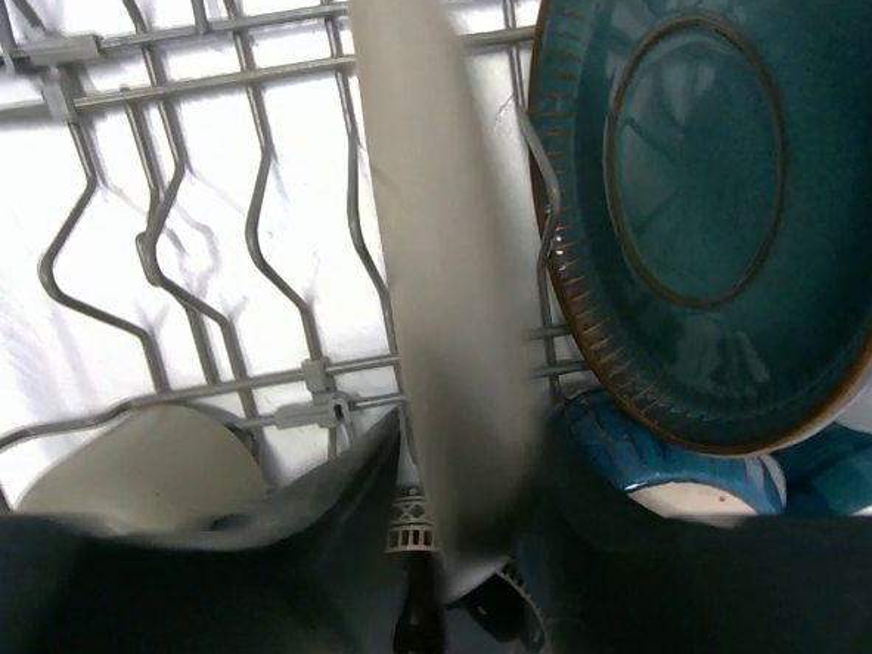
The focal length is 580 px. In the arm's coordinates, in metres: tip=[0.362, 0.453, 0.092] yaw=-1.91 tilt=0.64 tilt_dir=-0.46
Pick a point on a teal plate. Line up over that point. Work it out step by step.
Teal plate: pixel (742, 149)
Going straight down, the gripper lands at: (463, 417)
Error right in the image ≈ 0.059 m
Error up in the image ≈ 0.064 m
Image right, in the arm's axes = (cos(yaw), sin(yaw)) = (cos(-1.91), sin(-1.91)) = (-0.333, -0.943)
Image up, in the arm's axes = (-sin(yaw), cos(yaw)) = (0.943, -0.333)
Move = error right × image right + error up × image up = 0.059 × (-0.333, -0.943) + 0.064 × (0.943, -0.333) = (0.041, -0.077) m
Target = tip + move = (0.362, 0.453) + (0.041, -0.077) = (0.403, 0.376) m
Length of the move = √(0.041² + (-0.077)²) = 0.087 m
Lined up before the move (within 0.02 m)? 0.087 ≥ 0.02, so no
